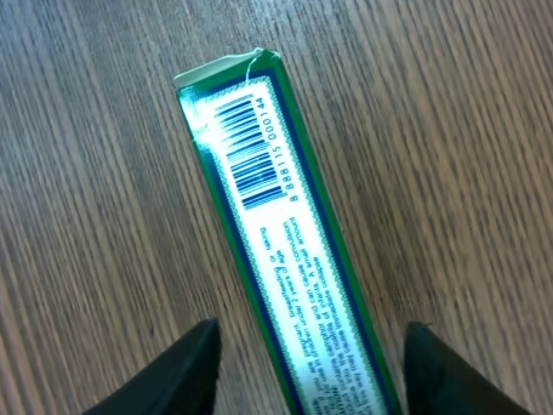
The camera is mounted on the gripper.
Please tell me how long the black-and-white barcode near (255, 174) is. I'd say 2.2 cm.
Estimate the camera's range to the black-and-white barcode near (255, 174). 8.2 cm or so.
